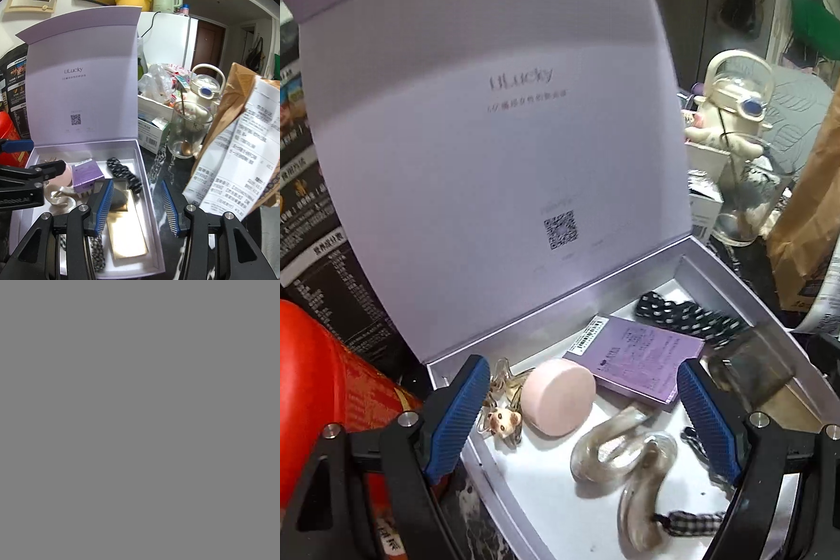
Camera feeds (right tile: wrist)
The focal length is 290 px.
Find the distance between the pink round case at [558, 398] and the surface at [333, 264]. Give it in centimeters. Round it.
Close to 16 cm.
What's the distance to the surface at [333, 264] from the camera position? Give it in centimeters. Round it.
It's roughly 13 cm from the lens.
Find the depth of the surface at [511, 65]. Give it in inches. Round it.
The surface at [511, 65] sits about 5 in away.
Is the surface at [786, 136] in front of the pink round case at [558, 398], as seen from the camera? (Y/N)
N.
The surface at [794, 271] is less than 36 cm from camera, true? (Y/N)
Y.
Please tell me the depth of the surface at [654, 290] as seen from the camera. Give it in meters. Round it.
The camera is 0.25 m from the surface at [654, 290].
